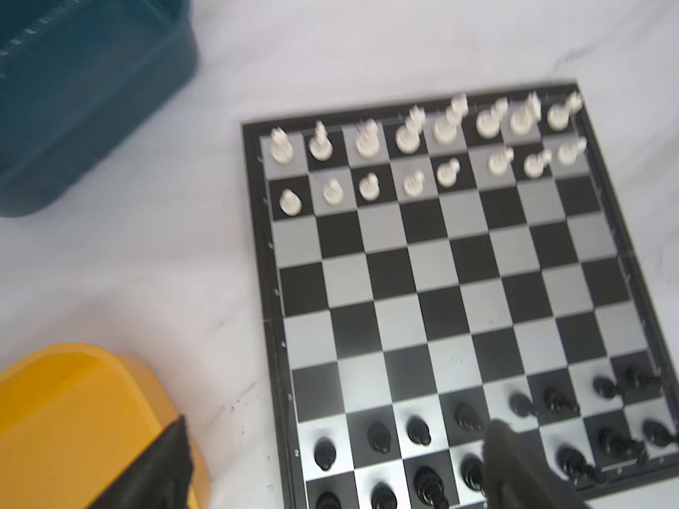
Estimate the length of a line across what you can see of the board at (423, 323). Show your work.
Physical size ≈ 31.3 cm
Edges: (267, 345), (647, 293)
Size in the image = √((647 − 267)² + (345 − 293)²) = 384 px
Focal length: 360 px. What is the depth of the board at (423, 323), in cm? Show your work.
Distance from the camera = focal length × physical size / size in the image = 360 × 31.3 / 384 = 29.3 cm
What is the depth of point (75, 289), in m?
0.295
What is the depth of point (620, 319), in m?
0.297
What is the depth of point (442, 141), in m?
0.321
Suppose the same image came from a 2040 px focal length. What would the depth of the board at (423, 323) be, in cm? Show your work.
Distance from the camera = focal length × physical size / size in the image = 2040 × 31.3 / 384 = 166.3 cm
